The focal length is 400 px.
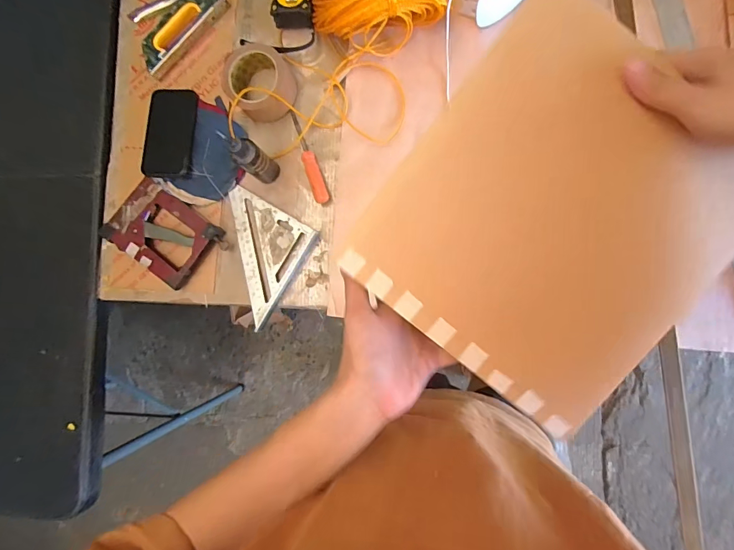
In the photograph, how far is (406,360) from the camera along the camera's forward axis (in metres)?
0.343

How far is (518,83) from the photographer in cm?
35.8

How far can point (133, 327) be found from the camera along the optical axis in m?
1.401

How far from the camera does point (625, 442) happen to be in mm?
1252

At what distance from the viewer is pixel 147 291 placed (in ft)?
2.209

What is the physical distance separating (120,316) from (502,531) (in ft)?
4.648

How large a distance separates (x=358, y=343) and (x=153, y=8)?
73.0cm

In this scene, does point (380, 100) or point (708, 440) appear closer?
point (380, 100)

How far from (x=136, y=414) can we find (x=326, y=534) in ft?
4.857

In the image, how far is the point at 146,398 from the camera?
4.924ft

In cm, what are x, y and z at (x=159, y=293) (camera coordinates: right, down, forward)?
(-33.8, 3.0, 66.9)

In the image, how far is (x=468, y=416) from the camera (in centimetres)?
47.4

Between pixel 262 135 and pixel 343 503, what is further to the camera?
pixel 262 135

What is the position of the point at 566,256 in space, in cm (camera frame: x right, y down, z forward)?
(19.7, -1.9, 38.1)

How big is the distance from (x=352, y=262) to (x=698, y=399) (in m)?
1.507

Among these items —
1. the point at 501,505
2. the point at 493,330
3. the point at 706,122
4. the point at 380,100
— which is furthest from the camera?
the point at 380,100

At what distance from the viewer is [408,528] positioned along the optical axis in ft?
0.962

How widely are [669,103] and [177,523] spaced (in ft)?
1.601

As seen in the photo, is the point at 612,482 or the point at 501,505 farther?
the point at 612,482

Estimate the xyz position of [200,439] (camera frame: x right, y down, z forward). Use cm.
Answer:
(-59.7, 59.3, 147.5)

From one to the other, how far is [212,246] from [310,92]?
11.86 inches

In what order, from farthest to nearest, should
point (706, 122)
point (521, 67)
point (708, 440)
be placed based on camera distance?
1. point (708, 440)
2. point (521, 67)
3. point (706, 122)

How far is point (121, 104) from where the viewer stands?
710 millimetres
